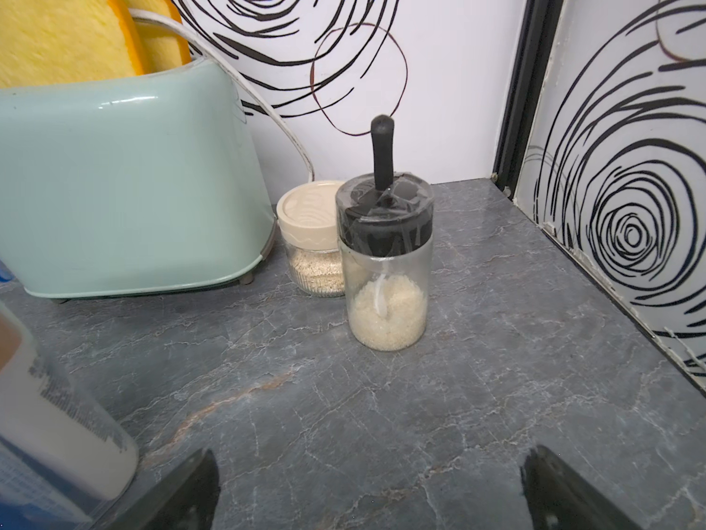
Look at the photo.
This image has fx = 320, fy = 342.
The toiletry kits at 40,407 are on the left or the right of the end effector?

left

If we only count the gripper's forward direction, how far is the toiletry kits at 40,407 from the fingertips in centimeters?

3 centimetres

